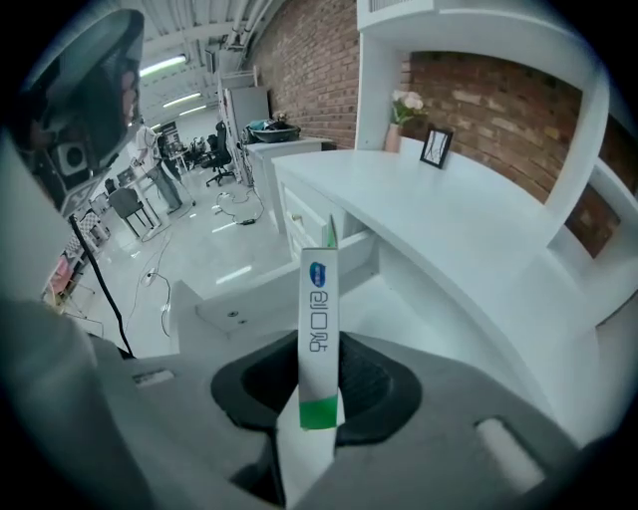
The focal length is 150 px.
What's the depth of pixel (292, 143) in this frame? Answer: 90.7cm
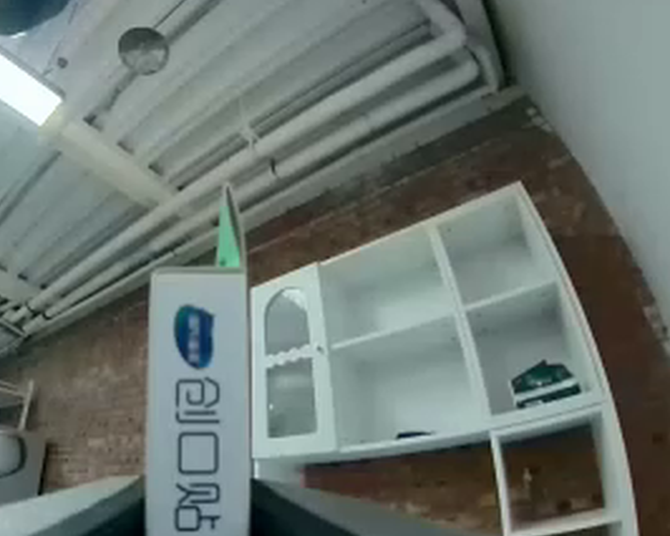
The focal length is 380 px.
What's the depth of the flat green-and-white box at (195, 446) in this frame? Answer: 8.4cm
